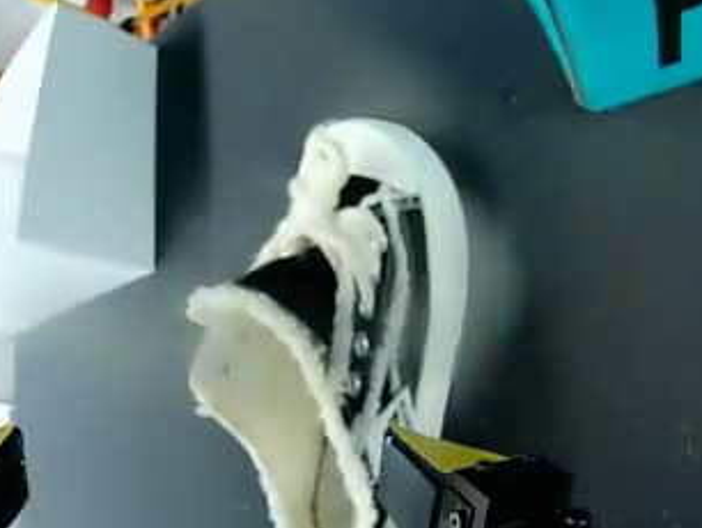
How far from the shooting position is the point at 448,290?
24.6 cm

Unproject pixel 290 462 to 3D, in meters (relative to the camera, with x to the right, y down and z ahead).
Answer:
(-0.028, 0.105, 0.242)

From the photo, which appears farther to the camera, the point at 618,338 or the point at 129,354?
the point at 129,354

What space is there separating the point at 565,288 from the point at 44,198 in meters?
0.38

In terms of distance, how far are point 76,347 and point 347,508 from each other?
15.79 inches

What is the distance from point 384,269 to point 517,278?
80mm

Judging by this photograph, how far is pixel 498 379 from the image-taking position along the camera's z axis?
0.25 metres

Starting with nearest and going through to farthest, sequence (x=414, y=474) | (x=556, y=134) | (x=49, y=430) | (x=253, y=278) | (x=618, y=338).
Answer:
1. (x=414, y=474)
2. (x=253, y=278)
3. (x=618, y=338)
4. (x=556, y=134)
5. (x=49, y=430)

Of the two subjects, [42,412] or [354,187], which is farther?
[42,412]

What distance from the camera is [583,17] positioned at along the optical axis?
0.555 feet

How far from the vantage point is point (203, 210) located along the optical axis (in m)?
0.41

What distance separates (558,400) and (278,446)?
5.80 inches

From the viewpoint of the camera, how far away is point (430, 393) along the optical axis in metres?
0.24

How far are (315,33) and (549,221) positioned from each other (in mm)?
242

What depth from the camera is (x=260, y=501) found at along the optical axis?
31.1 centimetres

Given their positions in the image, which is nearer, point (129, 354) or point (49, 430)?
point (129, 354)

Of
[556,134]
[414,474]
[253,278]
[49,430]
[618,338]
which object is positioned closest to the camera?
[414,474]

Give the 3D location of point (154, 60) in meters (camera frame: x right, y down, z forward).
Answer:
(-0.218, -0.242, 0.502)

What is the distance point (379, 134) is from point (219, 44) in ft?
0.92

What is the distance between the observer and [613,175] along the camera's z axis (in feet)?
0.75

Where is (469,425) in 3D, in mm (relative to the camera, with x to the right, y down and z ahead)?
(68, 85, 249)

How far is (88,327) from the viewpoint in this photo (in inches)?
19.03

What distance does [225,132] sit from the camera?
0.41 m
